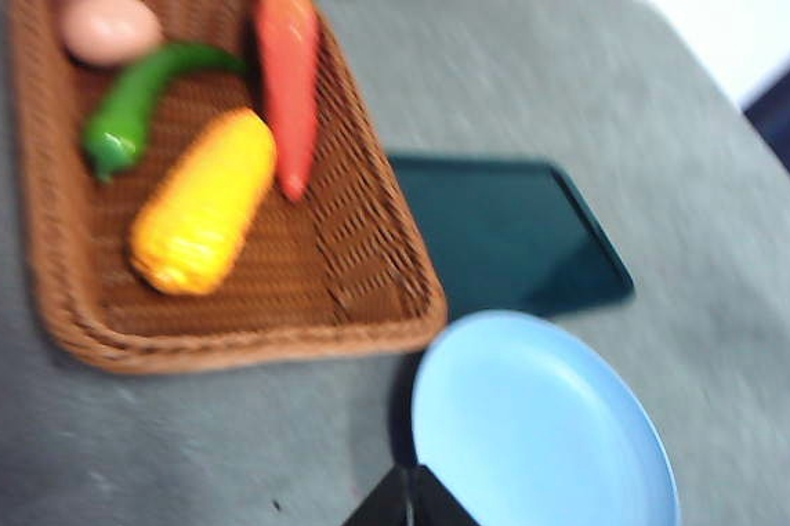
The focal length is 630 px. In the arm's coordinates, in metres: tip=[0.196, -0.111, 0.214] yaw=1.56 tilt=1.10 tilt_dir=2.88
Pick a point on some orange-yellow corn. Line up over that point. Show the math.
Orange-yellow corn: pixel (203, 200)
Where the gripper would land: below the image
Error right in the image ≈ -0.056 m
Error up in the image ≈ 0.196 m
Image right, in the arm's axes = (cos(yaw), sin(yaw)) = (cos(1.56), sin(1.56)) = (0.011, 1.000)
Image up, in the arm's axes = (-sin(yaw), cos(yaw)) = (-1.000, 0.011)
Move = error right × image right + error up × image up = -0.056 × (0.011, 1.000) + 0.196 × (-1.000, 0.011) = (-0.197, -0.054) m
New position = tip + move = (0.196, -0.111) + (-0.197, -0.054) = (-0.001, -0.165) m
Distance to move = √((-0.197)² + (-0.054)²) = 0.204 m
Already lined up (within 0.02 m)? 0.204 ≥ 0.02, so no
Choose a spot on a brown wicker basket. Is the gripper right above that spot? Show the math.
Brown wicker basket: pixel (359, 263)
Where the gripper would land: below the image
Error right in the image ≈ 0.038 m
Error up in the image ≈ 0.218 m
Image right, in the arm's axes = (cos(yaw), sin(yaw)) = (cos(1.56), sin(1.56)) = (0.011, 1.000)
Image up, in the arm's axes = (-sin(yaw), cos(yaw)) = (-1.000, 0.011)
Move = error right × image right + error up × image up = 0.038 × (0.011, 1.000) + 0.218 × (-1.000, 0.011) = (-0.218, 0.040) m
New position = tip + move = (0.196, -0.111) + (-0.218, 0.040) = (-0.022, -0.071) m
Distance to move = √((-0.218)² + 0.040²) = 0.222 m
Lined up (within 0.02 m)? 0.222 ≥ 0.02, so no
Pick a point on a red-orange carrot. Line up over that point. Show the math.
Red-orange carrot: pixel (289, 83)
Where the gripper would land: below the image
Error right in the image ≈ -0.029 m
Error up in the image ≈ 0.327 m
Image right, in the arm's axes = (cos(yaw), sin(yaw)) = (cos(1.56), sin(1.56)) = (0.011, 1.000)
Image up, in the arm's axes = (-sin(yaw), cos(yaw)) = (-1.000, 0.011)
Move = error right × image right + error up × image up = -0.029 × (0.011, 1.000) + 0.327 × (-1.000, 0.011) = (-0.327, -0.025) m
New position = tip + move = (0.196, -0.111) + (-0.327, -0.025) = (-0.131, -0.136) m
Distance to move = √((-0.327)² + (-0.025)²) = 0.328 m
Already lined up (within 0.02 m)? 0.328 ≥ 0.02, so no
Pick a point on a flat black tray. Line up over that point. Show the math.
Flat black tray: pixel (506, 235)
Where the gripper would land: below the image
Error right in the image ≈ 0.173 m
Error up in the image ≈ 0.335 m
Image right, in the arm's axes = (cos(yaw), sin(yaw)) = (cos(1.56), sin(1.56)) = (0.011, 1.000)
Image up, in the arm's axes = (-sin(yaw), cos(yaw)) = (-1.000, 0.011)
Move = error right × image right + error up × image up = 0.173 × (0.011, 1.000) + 0.335 × (-1.000, 0.011) = (-0.333, 0.177) m
New position = tip + move = (0.196, -0.111) + (-0.333, 0.177) = (-0.137, 0.066) m
Distance to move = √((-0.333)² + 0.177²) = 0.377 m
Already lined up (within 0.02 m)? 0.377 ≥ 0.02, so no
